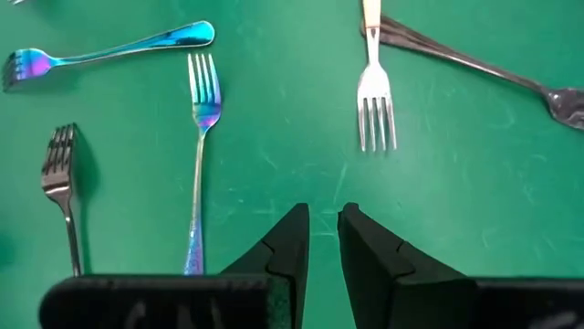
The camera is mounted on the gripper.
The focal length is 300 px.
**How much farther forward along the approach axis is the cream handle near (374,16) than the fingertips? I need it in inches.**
5.7 inches

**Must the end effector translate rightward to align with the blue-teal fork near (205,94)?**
no

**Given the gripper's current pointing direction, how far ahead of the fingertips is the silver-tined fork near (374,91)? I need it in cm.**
12.8 centimeters

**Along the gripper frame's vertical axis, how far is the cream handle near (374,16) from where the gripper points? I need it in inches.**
up 3.2 inches

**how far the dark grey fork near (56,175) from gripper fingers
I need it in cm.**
23.8 centimeters

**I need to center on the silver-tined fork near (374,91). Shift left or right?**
right

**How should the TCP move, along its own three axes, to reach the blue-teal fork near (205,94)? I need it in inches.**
left 3.3 inches, up 1.0 inches, forward 5.6 inches

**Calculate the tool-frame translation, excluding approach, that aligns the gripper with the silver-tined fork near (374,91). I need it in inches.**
right 1.8 inches, up 1.2 inches

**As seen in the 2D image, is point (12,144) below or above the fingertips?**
above

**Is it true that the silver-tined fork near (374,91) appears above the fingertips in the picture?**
yes

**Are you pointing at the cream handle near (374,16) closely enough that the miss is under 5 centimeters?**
no

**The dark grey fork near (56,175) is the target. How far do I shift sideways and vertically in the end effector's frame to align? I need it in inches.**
left 8.0 inches, down 1.3 inches

